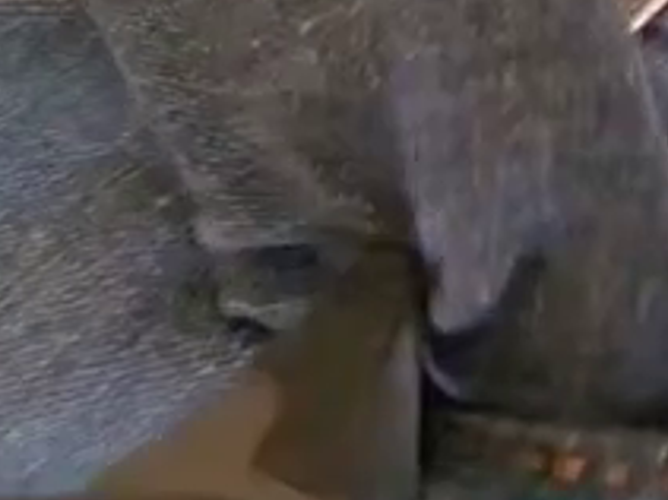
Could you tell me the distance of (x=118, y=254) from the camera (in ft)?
0.453

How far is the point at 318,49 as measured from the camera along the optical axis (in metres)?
0.112

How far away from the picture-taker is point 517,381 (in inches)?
3.83

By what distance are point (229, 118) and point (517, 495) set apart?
5.4 centimetres

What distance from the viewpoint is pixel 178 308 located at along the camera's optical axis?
13.6 cm

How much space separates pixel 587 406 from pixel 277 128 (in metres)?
0.047

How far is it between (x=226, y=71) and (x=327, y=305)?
44 millimetres

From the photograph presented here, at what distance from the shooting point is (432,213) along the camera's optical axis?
10.2 centimetres

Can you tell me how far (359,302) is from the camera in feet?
0.288

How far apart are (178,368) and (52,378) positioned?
0.016 m

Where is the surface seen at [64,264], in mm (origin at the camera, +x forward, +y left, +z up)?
(138, 35, -1)

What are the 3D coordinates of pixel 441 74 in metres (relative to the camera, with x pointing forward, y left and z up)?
(0.102, -0.011, 0.018)

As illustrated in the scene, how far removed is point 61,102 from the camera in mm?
142

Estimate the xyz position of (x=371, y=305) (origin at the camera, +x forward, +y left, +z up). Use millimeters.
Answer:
(87, -3, -4)

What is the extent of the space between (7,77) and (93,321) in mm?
36

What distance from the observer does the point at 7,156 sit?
141mm

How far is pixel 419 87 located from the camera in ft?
0.341
